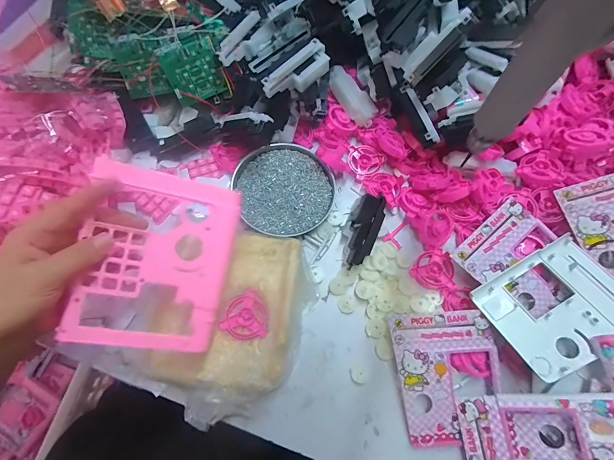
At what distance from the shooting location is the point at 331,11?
1.433 ft

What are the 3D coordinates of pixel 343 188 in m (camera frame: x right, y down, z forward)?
(0.052, -0.060, 0.461)

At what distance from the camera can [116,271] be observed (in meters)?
0.29

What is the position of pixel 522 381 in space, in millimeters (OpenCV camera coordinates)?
(247, 174, 369)

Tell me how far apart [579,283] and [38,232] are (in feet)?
1.74

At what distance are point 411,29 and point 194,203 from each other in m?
0.35

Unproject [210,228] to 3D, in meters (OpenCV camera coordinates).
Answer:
(-0.093, -0.002, 0.309)

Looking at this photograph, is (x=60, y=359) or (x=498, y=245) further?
(x=60, y=359)

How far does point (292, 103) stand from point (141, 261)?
295 mm

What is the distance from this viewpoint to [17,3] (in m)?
0.51

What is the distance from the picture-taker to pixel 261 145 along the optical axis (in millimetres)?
446

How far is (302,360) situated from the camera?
38.3 centimetres

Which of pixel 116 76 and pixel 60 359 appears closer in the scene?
pixel 116 76

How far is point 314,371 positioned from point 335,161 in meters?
0.27

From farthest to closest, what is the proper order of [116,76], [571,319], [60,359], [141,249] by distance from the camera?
[60,359] > [116,76] > [571,319] > [141,249]

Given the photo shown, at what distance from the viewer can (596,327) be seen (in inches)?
13.45

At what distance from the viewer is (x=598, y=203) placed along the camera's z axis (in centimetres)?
38.8

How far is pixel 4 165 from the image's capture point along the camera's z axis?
1.108ft

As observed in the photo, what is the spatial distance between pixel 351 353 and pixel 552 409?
0.661 feet

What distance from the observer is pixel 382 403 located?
1.206ft

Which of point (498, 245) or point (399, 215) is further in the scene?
point (399, 215)

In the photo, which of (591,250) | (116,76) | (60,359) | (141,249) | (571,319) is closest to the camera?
(141,249)

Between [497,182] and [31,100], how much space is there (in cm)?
59.1
